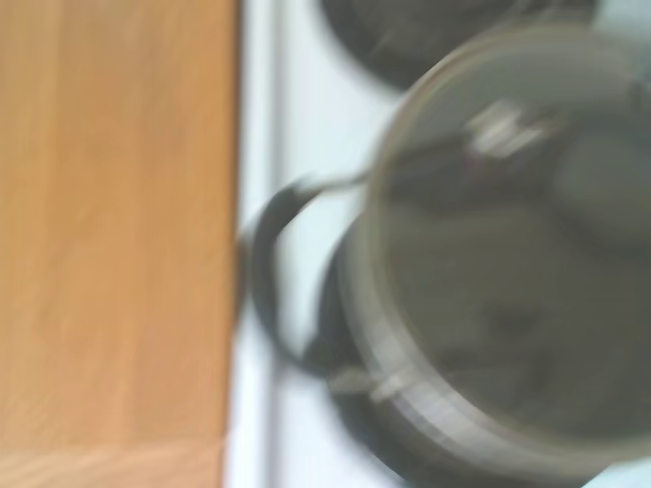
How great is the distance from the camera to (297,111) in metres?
0.356

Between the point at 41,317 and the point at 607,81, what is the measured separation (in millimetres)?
303

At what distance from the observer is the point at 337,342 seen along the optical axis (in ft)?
1.057

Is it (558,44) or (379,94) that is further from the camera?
(379,94)

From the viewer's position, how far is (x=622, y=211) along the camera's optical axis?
0.309 metres

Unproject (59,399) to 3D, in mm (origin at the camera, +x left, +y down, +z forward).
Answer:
(141, 78, 315)

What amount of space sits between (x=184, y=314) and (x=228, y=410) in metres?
0.055

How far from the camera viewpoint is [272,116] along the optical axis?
0.355 m

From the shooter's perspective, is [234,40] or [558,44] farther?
[234,40]

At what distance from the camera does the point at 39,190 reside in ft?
1.110

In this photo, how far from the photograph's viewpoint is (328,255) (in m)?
0.339

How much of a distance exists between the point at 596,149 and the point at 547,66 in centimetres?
5.6

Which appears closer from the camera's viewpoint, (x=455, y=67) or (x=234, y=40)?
(x=455, y=67)

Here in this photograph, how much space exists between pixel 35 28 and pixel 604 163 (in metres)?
0.325

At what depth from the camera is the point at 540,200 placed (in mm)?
309

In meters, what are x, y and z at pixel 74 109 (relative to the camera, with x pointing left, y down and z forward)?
(0.148, -0.079, 0.350)

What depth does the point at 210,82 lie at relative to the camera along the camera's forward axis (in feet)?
1.169

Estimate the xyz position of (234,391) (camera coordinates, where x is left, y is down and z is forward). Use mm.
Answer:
(52, 75, 319)

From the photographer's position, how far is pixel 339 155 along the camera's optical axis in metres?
0.352

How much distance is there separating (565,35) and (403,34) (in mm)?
126
